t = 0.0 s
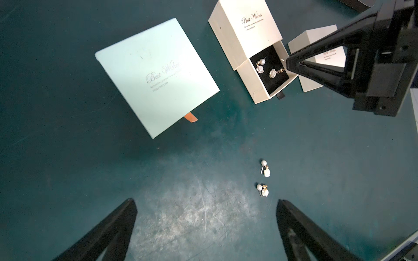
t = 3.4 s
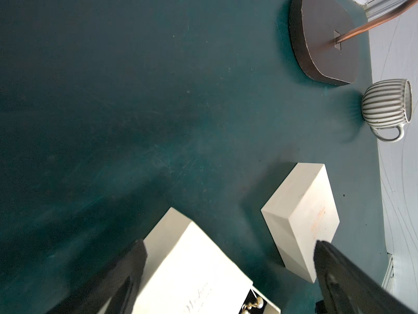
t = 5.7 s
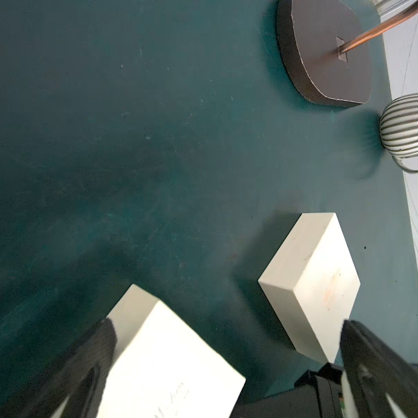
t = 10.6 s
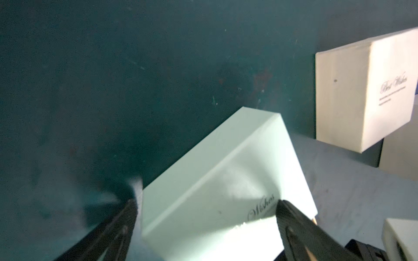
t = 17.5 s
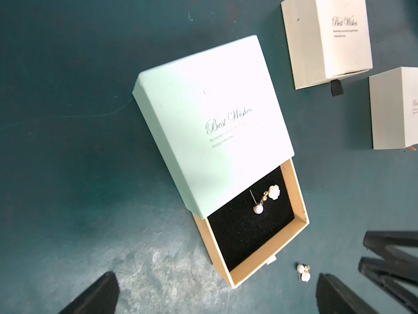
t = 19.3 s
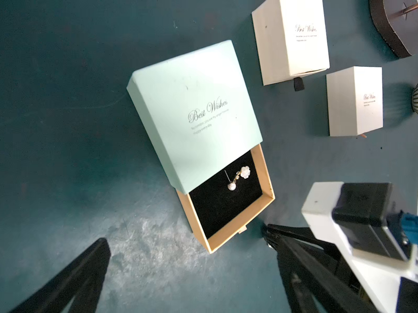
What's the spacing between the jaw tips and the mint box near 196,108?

Something like 8.9 cm.

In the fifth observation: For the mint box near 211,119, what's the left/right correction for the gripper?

Best guess: 0.5 cm to the left.

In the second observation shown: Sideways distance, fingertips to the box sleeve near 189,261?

Maybe 2.5 cm to the left.

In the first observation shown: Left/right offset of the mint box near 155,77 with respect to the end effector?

5.1 cm to the left, more or less.

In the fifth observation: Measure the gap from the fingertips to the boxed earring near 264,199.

9.8 cm away.

